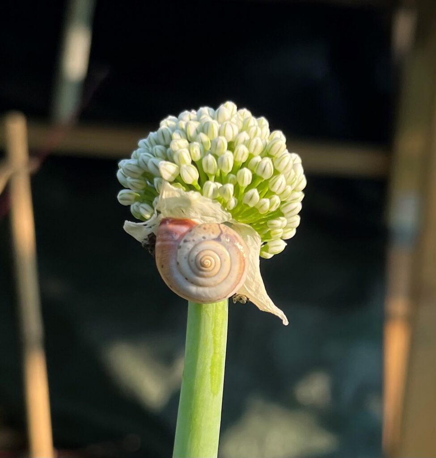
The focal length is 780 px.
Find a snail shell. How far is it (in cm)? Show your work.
Location: (201, 259)
Opposite edges: (156, 236), (243, 282)
Apparent size = √((243 − 156)² + (282 − 236)²) = 98 px
Physical size ≈ 1.9 cm
Distance = focal length × physical size / apparent size = 780 × 1.9 / 98 = 15.1 cm
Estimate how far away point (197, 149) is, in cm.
16.2
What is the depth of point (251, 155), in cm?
16.9
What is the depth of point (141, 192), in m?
0.17
